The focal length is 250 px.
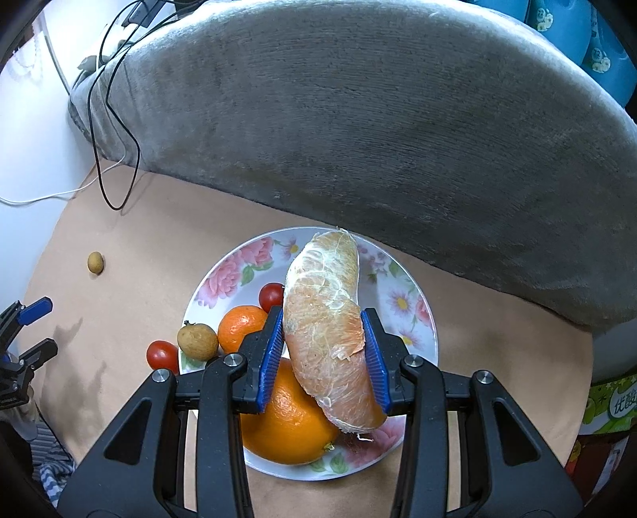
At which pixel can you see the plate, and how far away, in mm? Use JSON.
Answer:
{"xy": [223, 275], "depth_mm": 176}

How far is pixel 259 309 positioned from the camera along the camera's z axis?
15.6 cm

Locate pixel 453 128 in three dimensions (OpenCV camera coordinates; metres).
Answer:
(0.062, -0.058, 0.092)

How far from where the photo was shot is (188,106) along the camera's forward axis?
15.0 centimetres

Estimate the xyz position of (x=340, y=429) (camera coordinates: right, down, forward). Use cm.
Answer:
(1.0, 9.3, 10.4)

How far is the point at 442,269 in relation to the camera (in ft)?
0.632

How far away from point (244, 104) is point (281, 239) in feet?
0.331

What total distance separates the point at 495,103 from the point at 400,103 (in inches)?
1.78

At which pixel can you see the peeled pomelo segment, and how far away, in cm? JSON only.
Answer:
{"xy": [331, 331], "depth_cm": 9.8}

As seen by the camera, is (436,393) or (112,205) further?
(112,205)

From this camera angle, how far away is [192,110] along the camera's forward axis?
0.153m

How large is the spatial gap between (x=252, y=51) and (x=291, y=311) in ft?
0.449

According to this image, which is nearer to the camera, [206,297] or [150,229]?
[206,297]

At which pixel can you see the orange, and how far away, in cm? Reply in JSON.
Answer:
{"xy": [285, 426], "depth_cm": 9.2}

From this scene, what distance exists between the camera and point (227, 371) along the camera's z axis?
6.9 centimetres

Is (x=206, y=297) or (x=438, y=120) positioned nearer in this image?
(x=438, y=120)

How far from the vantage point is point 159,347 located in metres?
0.153

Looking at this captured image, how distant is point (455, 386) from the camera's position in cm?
6.5

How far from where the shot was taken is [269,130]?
14.6cm

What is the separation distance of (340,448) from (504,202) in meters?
0.175
